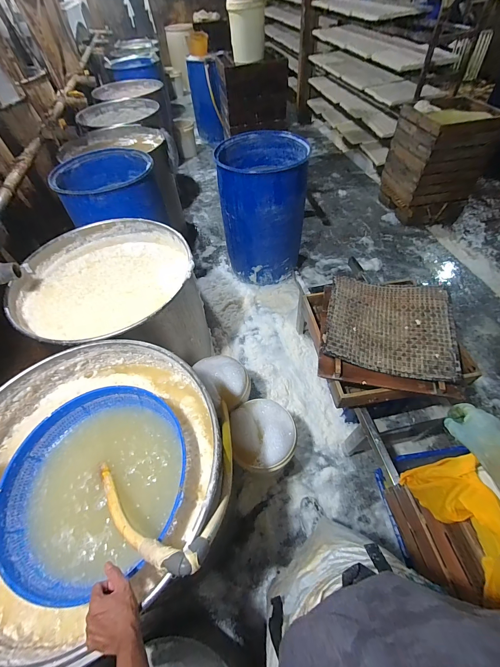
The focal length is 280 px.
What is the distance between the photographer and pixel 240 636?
3.692 ft

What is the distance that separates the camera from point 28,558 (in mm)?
772

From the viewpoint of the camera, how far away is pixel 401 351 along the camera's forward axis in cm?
112.7

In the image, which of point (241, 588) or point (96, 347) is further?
point (241, 588)

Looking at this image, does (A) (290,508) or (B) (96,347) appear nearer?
(B) (96,347)

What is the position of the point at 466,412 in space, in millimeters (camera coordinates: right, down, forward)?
(485, 177, 632)

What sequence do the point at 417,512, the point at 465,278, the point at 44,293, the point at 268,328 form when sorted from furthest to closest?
1. the point at 465,278
2. the point at 268,328
3. the point at 44,293
4. the point at 417,512

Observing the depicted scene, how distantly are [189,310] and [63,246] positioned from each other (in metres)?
0.78

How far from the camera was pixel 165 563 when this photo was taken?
23.82 inches

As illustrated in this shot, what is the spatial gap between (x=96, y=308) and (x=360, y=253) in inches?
84.29

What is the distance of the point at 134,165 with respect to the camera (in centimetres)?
186.1

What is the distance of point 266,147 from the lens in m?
1.95

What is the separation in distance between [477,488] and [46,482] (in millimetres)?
1152

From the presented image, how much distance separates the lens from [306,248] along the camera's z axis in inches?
100.84

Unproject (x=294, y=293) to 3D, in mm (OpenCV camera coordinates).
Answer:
(347, -310, 2212)

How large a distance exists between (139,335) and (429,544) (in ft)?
3.66

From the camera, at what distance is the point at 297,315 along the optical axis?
2010 mm

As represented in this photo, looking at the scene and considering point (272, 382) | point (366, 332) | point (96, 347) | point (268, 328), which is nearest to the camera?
point (96, 347)

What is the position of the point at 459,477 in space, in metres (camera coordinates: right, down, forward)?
(0.430, 0.294, 0.579)

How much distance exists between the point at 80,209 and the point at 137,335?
1016mm

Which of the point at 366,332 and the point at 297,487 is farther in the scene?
the point at 297,487

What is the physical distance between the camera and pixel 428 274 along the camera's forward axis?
2.33 m

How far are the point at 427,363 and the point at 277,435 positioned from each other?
65.0 cm
